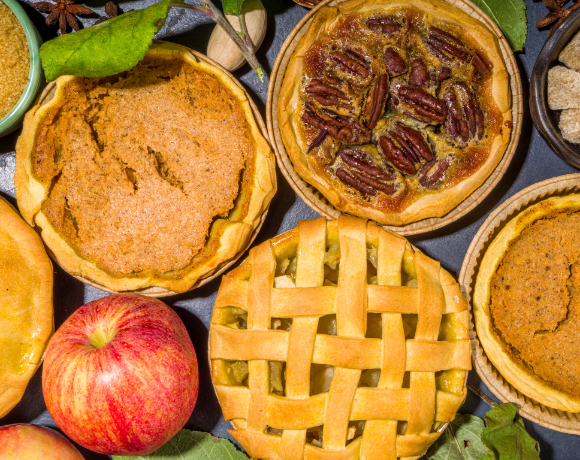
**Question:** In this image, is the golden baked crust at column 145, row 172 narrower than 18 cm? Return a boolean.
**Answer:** True

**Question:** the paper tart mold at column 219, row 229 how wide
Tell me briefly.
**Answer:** Close to 12.4 cm.

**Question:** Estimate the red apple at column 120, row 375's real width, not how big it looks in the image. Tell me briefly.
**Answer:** 7.3 cm

